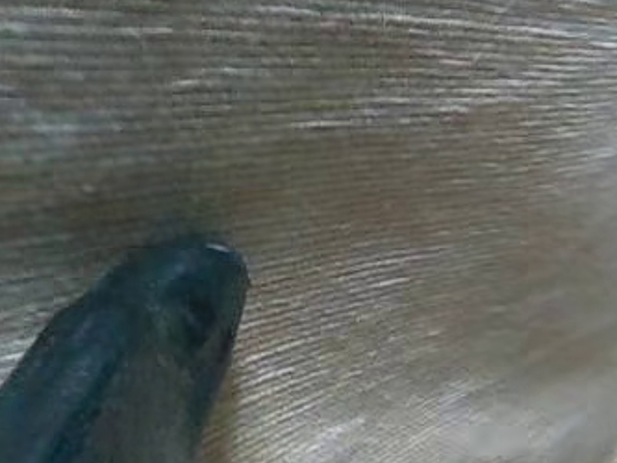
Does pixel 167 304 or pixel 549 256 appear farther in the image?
pixel 549 256

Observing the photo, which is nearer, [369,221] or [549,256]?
[369,221]

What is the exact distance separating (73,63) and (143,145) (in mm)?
12

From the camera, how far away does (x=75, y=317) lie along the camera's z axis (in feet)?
0.24

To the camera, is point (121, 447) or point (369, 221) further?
point (369, 221)

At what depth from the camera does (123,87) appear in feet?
0.27

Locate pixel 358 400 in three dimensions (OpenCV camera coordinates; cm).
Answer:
(1.0, 3.3, 14.7)

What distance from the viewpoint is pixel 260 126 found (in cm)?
9.5

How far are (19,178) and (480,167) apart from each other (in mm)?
74

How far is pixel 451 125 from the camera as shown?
0.375ft

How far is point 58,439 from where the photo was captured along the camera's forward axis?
62mm

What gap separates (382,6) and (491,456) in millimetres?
154

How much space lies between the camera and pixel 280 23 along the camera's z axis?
0.09 m

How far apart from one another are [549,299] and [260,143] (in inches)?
4.26

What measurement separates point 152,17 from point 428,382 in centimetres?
11.0

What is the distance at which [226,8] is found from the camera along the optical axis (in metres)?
0.08

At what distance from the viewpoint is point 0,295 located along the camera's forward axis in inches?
3.57

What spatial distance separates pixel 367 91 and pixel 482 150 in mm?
31

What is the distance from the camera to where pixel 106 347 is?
0.07 m

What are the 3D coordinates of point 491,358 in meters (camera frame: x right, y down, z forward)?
(0.045, 0.031, 0.180)

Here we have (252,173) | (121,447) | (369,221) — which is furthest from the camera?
(369,221)

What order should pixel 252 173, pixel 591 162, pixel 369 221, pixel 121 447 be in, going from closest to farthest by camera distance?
1. pixel 121 447
2. pixel 252 173
3. pixel 369 221
4. pixel 591 162

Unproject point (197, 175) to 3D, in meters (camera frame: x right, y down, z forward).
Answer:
(-0.013, -0.007, 0.094)
